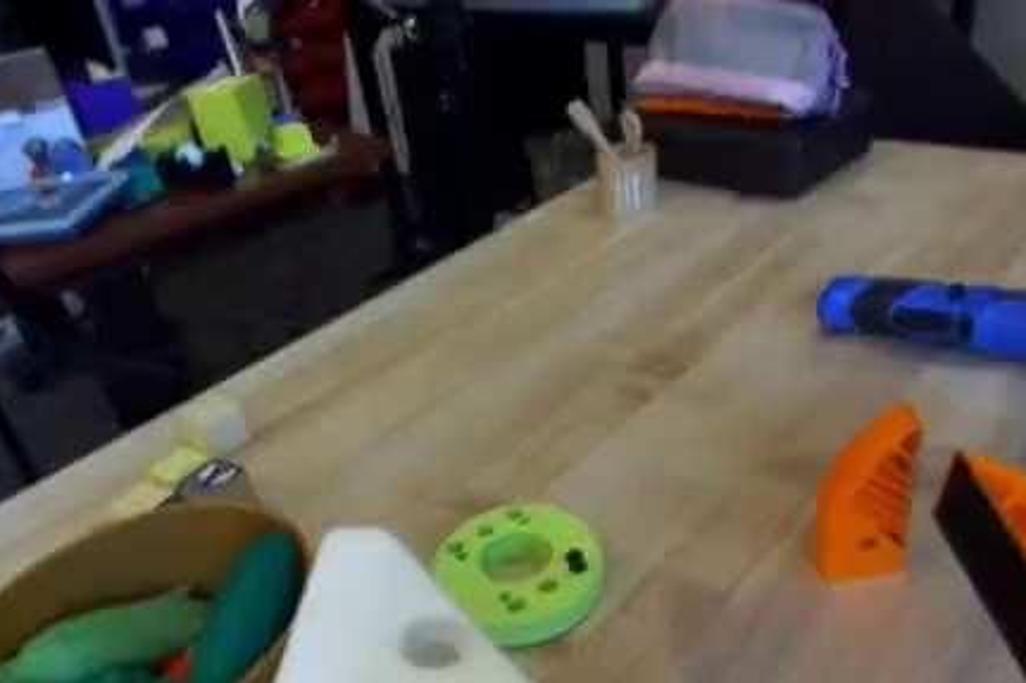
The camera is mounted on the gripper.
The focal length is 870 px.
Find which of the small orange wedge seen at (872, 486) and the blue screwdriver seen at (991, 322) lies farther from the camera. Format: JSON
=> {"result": "blue screwdriver"}
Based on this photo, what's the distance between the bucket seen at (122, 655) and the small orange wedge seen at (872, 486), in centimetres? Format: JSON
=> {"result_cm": 34.3}
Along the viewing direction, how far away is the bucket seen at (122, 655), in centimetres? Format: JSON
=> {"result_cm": 36.4}
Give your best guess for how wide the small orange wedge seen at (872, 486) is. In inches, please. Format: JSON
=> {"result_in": 1.7}
